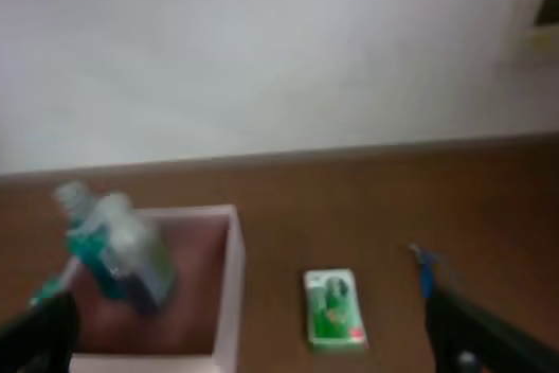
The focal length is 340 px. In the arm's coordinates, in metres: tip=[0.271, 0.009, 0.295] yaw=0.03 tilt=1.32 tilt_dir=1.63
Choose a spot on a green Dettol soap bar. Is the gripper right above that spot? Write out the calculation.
Green Dettol soap bar: at (336, 332)
Going straight down, the gripper lands: below the picture
Gap right in the picture ≈ 0.062 m
Gap up in the picture ≈ 0.131 m
Picture right, in the arm's axes = (cos(yaw), sin(yaw)) = (cos(0.03), sin(0.03)) = (1.000, 0.030)
Picture up, in the arm's axes = (-sin(yaw), cos(yaw)) = (-0.030, 1.000)
Move = gap right × picture right + gap up × picture up = 0.062 × (1.000, 0.030) + 0.131 × (-0.030, 1.000) = (0.058, 0.133) m
New position = tip + move = (0.271, 0.009) + (0.058, 0.133) = (0.329, 0.142) m
Length of the move = √(0.058² + 0.133²) = 0.145 m
Lined up (within 0.02 m)? 0.145 ≥ 0.02, so no
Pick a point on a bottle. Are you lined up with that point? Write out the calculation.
Bottle: at (136, 253)
Going straight down, the gripper lands: below the picture
Gap right in the picture ≈ -0.146 m
Gap up in the picture ≈ 0.192 m
Picture right, in the arm's axes = (cos(yaw), sin(yaw)) = (cos(0.03), sin(0.03)) = (1.000, 0.030)
Picture up, in the arm's axes = (-sin(yaw), cos(yaw)) = (-0.030, 1.000)
Move = gap right × picture right + gap up × picture up = -0.146 × (1.000, 0.030) + 0.192 × (-0.030, 1.000) = (-0.152, 0.188) m
New position = tip + move = (0.271, 0.009) + (-0.152, 0.188) = (0.119, 0.197) m
Length of the move = √((-0.152)² + 0.188²) = 0.242 m
Lined up (within 0.02 m)? 0.242 ≥ 0.02, so no
